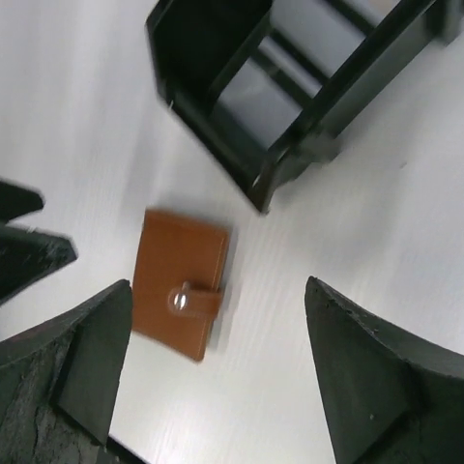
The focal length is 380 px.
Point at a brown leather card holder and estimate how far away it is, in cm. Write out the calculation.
Position in the image: (183, 250)
Opposite edges: (166, 345), (190, 219)
Apparent size = √((190 - 166)² + (345 - 219)²) = 128 px
Physical size ≈ 10.2 cm
Depth = focal length × physical size / apparent size = 380 × 10.2 / 128 = 30.3 cm
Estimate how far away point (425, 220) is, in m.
0.223
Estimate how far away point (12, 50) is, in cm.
39.5
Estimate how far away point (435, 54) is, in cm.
21.7
